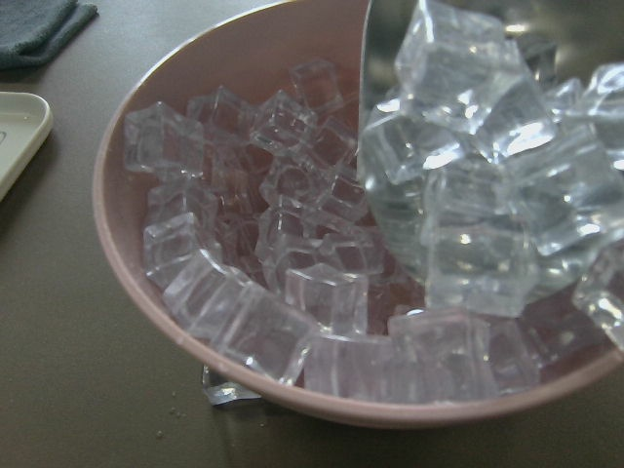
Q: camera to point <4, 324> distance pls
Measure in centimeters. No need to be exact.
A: The distance between the lens and point <4, 324> is 23 centimeters.
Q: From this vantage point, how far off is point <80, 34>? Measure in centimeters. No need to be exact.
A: Judging by eye, point <80, 34> is 40 centimeters from the camera.
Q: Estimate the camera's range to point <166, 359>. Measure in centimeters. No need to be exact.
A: Point <166, 359> has a depth from the camera of 22 centimeters.
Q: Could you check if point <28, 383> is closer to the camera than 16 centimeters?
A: No.
